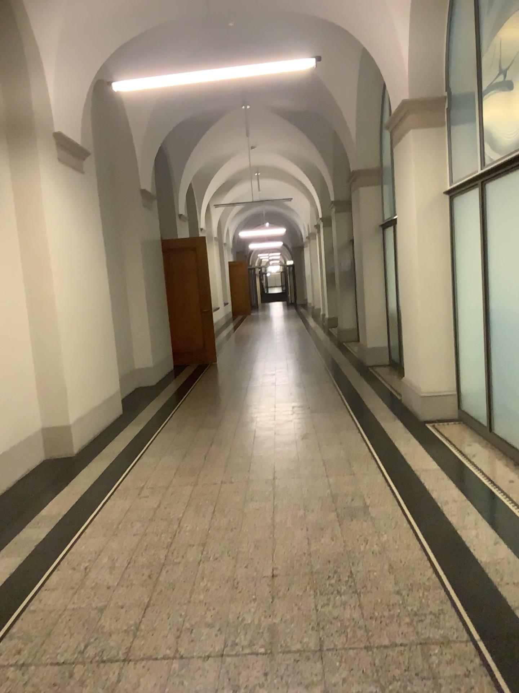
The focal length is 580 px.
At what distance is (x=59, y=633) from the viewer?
101 inches

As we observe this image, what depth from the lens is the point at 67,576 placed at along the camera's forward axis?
10.1 feet

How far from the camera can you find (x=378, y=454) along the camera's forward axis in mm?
4746

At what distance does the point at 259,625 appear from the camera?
253 cm

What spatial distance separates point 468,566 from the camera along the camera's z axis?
9.47 feet

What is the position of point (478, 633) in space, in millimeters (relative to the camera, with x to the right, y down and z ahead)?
(894, 1183, 2367)

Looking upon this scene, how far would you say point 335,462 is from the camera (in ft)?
15.2

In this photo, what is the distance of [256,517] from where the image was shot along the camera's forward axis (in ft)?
12.1

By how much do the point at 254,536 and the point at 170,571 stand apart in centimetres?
57

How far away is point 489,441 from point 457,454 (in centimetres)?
46

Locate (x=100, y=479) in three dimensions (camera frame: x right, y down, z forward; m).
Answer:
(-1.29, 1.08, 4.64)

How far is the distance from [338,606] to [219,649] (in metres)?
0.58

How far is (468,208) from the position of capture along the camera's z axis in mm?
4855

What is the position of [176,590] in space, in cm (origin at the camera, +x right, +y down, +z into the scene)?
(-42, 122, 287)

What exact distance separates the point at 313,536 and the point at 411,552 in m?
0.57

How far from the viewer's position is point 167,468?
4.76m
